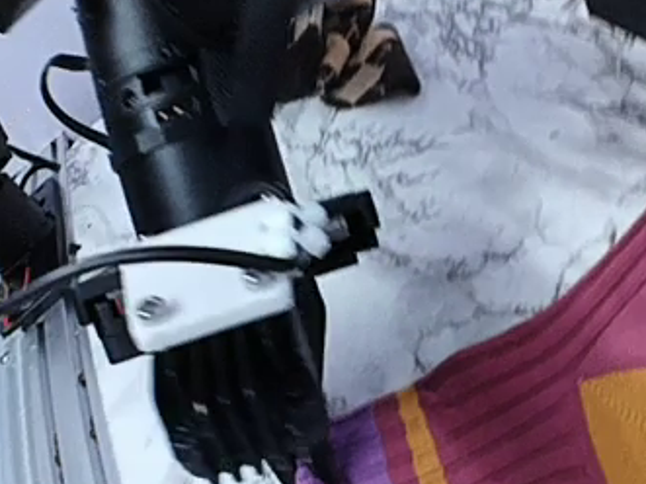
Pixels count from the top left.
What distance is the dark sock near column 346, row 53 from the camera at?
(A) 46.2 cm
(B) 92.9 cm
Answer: A
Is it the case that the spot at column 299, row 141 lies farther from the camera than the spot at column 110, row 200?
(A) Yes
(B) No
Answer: B
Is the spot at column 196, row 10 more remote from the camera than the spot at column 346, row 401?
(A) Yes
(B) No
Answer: B
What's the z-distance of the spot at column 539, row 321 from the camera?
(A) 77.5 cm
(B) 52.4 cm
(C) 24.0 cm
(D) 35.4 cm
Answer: C
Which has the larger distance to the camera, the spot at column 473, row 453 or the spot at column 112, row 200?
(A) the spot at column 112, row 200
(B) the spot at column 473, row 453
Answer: A
